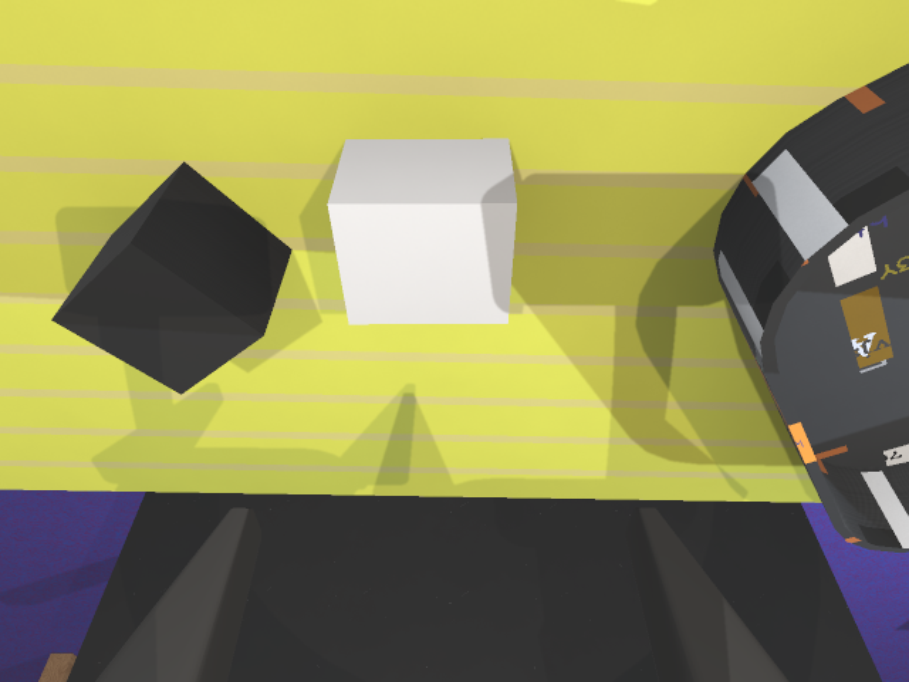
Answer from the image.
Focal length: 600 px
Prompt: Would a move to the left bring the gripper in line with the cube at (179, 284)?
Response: yes

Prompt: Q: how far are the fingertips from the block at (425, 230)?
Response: 7.6 cm

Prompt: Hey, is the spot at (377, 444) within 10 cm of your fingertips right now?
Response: no

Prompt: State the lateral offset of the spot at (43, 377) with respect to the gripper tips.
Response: 17.0 cm to the left

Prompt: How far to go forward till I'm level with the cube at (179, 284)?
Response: 6.8 cm

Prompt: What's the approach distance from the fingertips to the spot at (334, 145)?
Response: 10.9 cm

